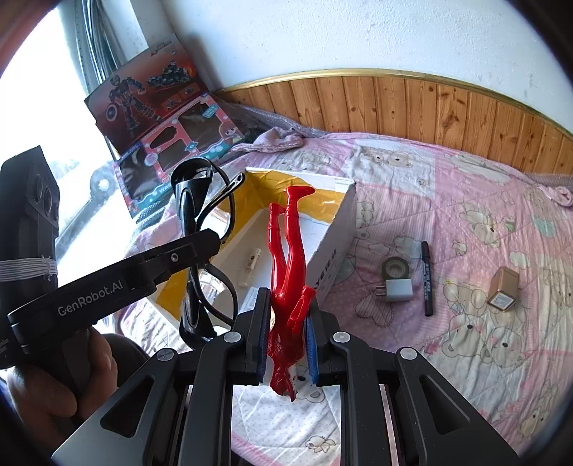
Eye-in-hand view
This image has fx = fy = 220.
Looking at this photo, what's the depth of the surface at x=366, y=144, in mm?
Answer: 588mm
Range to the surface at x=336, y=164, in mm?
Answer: 561mm
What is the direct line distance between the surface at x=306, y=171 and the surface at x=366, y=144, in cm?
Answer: 21.3cm
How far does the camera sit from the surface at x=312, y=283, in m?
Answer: 0.255m
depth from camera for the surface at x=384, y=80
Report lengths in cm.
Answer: 44.4cm
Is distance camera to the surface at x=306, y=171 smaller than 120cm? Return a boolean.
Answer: true
